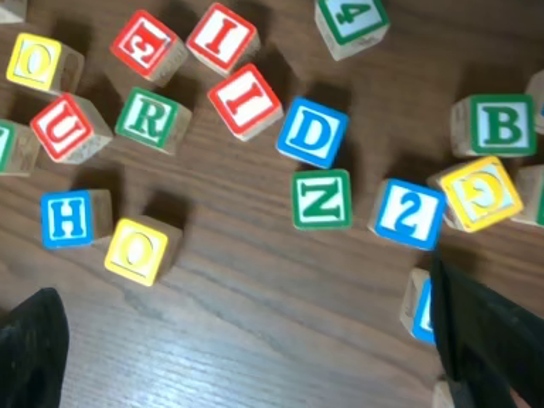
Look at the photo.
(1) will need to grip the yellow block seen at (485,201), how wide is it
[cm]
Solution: 3 cm
